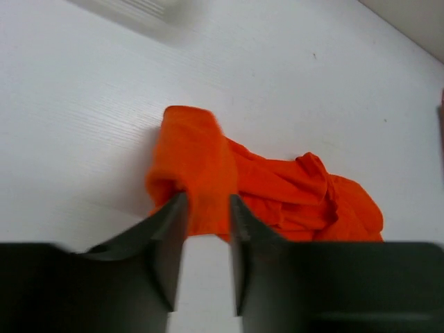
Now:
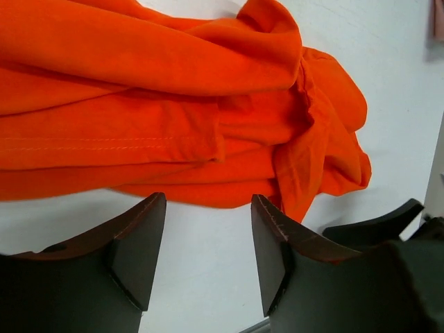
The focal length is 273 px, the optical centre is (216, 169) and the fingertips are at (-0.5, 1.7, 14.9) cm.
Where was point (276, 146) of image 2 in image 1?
[315, 231]
